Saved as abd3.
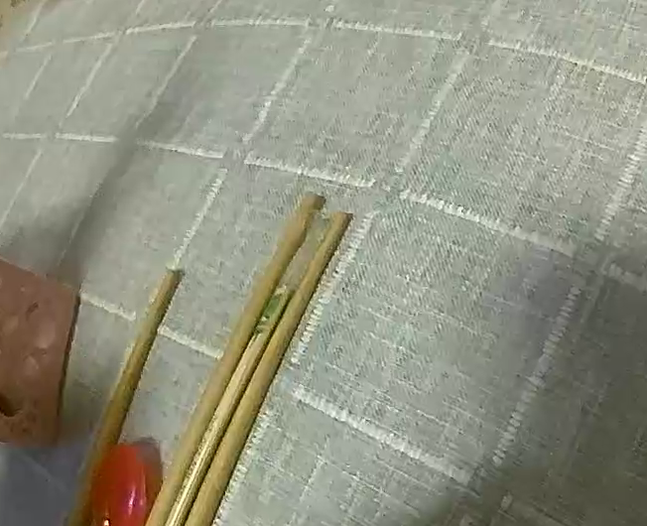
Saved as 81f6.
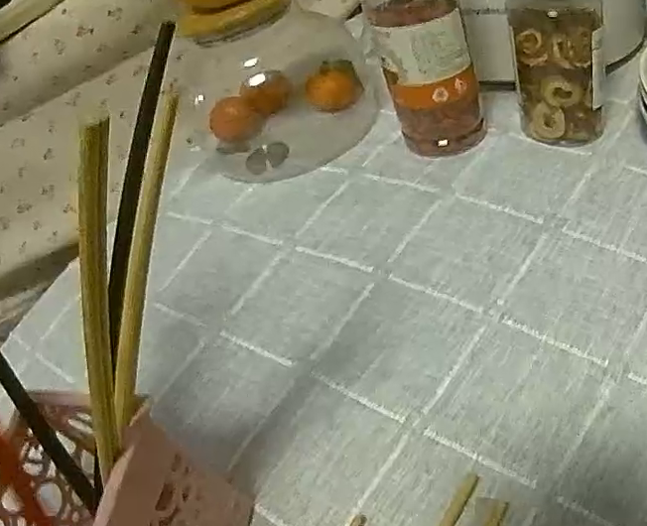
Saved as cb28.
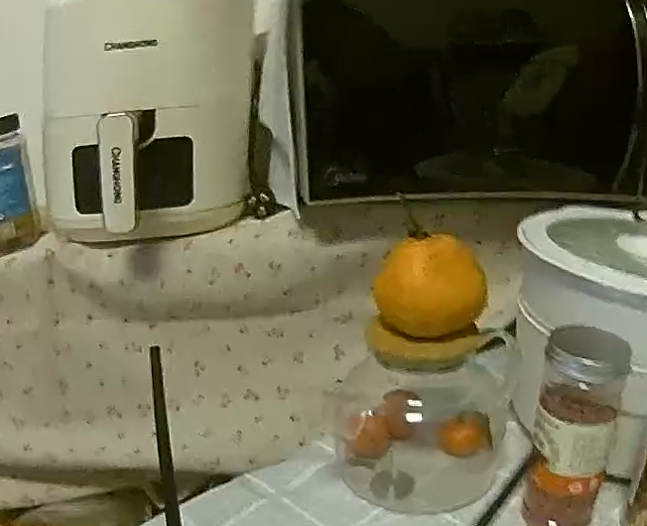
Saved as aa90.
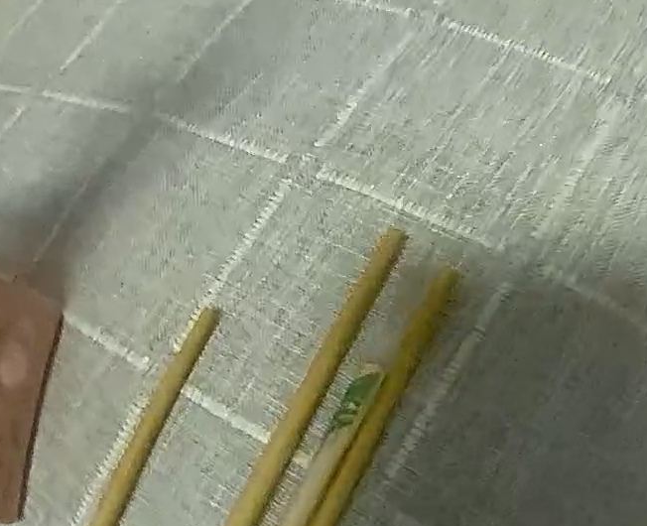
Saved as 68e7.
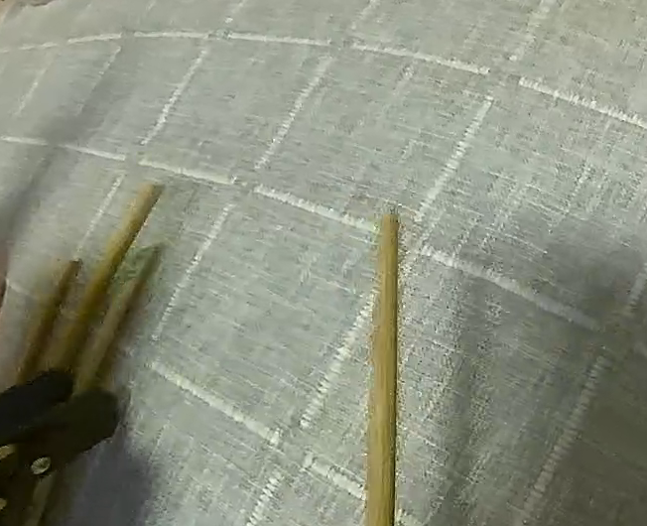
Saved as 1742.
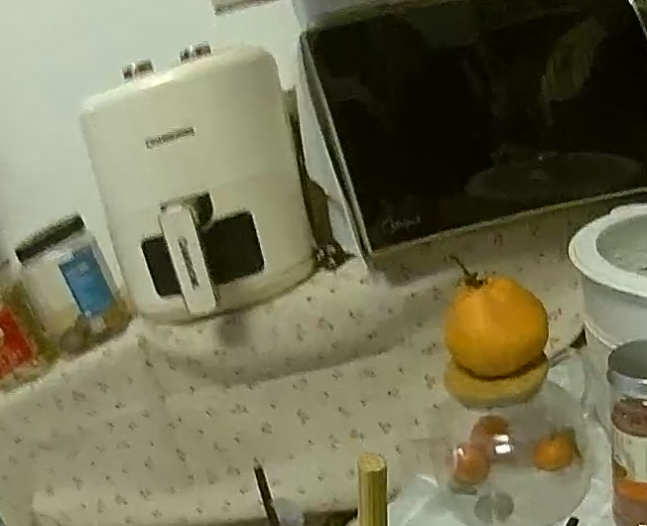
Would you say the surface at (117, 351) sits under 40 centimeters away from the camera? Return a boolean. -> False
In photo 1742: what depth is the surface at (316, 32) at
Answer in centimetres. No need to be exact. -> 56 centimeters.
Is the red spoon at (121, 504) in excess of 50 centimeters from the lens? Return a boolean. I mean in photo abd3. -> False
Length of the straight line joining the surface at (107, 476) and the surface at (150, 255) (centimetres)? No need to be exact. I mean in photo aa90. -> 7 centimeters.
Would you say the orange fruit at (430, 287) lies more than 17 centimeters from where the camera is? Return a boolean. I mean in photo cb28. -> True
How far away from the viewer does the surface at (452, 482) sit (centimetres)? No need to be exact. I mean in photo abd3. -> 15 centimeters.
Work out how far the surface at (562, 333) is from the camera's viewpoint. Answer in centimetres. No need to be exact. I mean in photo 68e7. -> 16 centimeters.
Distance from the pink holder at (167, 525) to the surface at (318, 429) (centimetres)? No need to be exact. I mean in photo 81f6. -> 10 centimeters.
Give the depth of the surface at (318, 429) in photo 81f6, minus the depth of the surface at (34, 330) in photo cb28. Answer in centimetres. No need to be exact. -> -33 centimeters.
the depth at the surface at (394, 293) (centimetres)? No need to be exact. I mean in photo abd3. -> 19 centimeters.
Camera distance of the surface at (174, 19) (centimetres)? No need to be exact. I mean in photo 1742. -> 84 centimeters.
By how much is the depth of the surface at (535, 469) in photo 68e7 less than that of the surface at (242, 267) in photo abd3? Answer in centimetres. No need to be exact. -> 7 centimeters.
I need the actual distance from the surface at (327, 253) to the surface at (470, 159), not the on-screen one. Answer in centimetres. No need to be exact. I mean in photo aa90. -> 5 centimeters.
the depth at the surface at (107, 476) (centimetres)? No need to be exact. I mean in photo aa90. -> 16 centimeters.
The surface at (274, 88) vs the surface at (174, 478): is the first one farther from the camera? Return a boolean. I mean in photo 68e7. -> True
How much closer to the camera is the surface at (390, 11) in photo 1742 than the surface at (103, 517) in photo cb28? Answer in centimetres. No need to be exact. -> 9 centimeters.
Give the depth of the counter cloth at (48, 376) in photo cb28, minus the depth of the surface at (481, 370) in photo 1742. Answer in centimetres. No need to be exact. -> 20 centimeters.
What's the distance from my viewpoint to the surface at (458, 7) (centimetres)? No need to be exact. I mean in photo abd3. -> 23 centimeters.
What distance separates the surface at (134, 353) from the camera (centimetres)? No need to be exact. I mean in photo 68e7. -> 22 centimeters.
